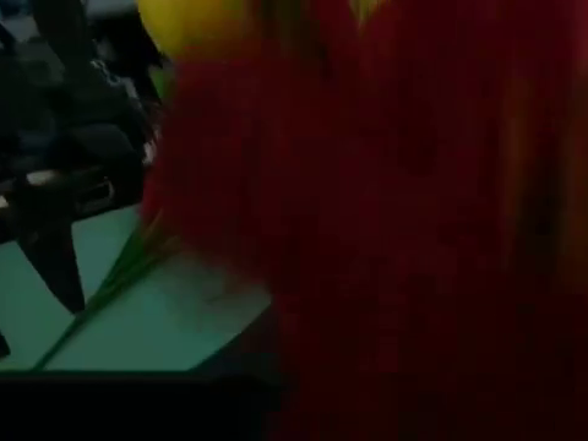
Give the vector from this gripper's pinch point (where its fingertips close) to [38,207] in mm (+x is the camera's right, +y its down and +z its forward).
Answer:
(-157, -26, 119)

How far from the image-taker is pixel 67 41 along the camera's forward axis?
16.87 inches

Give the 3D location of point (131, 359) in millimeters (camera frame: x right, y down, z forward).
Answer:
(-142, 123, 362)

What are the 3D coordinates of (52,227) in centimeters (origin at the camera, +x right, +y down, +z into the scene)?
(-13.4, 0.4, 23.1)

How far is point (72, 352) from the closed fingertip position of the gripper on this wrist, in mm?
360

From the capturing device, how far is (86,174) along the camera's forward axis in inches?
9.78

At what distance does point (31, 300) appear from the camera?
429mm

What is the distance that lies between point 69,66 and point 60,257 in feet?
0.933

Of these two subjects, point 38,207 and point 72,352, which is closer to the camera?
point 38,207

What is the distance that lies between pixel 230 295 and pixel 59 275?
0.618 ft

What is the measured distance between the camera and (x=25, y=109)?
186mm

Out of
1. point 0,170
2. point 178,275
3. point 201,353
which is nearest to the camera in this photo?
point 0,170

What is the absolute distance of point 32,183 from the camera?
0.734ft

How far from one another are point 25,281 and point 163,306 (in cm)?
17.0

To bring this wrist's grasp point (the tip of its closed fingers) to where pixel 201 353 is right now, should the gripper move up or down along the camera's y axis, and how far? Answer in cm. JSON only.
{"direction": "down", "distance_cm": 9.8}

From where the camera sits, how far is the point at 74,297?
235 mm

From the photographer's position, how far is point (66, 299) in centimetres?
23.4

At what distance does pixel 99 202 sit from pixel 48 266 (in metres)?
0.317

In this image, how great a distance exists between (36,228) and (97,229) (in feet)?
0.941

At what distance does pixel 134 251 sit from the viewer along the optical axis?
44.7 centimetres

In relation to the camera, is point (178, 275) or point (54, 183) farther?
point (178, 275)

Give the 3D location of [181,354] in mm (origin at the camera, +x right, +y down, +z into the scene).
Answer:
(-98, 118, 359)

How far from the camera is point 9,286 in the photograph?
1.466ft

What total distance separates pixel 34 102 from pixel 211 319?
0.246 m

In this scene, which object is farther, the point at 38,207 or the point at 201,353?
the point at 201,353

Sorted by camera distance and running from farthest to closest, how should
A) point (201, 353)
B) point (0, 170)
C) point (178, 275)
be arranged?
point (178, 275), point (201, 353), point (0, 170)
